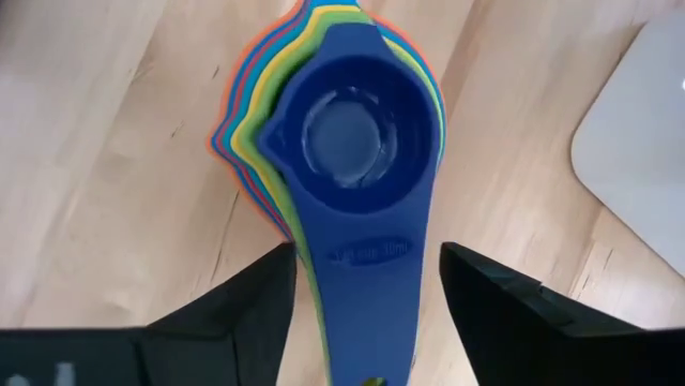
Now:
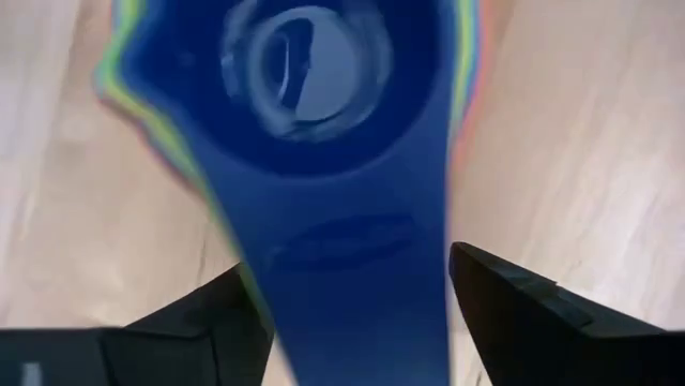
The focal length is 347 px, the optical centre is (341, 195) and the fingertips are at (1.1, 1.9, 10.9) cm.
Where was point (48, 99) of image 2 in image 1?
[105, 120]
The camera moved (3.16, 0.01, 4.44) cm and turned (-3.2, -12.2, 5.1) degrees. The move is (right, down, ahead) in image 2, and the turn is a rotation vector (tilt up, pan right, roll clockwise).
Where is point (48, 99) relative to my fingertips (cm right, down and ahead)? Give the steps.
In image 1: (105, 120)
Lens distortion: small
Corrected for the turn = (105, 120) rotated by (3.2, 12.2, -5.1) degrees = (193, 125)
Disparity in x = 193 - 48 = 145 px
Pixels from centre = 193 - 341 = -148 px
Depth = (focal length * move right - pixels from centre * move ahead) / disparity = (347 * 3.16 - (-148) * 4.44) / 145 = (1096.52 - (-657.12)) / 145 = 1753.64 / 145 = 12.1 cm
Right of the camera = (x - centre x) * depth / focal length = (48 - 341) * 12.1 / 347 = -10.2 cm
Down from the camera = (y - centre y) * depth / focal length = (99 - 195) * 12.1 / 347 = -3.3 cm
Offset = (right, down, depth) - fingertips = (-10.2, -3.3, 12.1) - (1.1, 1.9, 10.9) = (-11.3, -5.2, 1.2) cm
Would the fingertips close on that exact spot? no
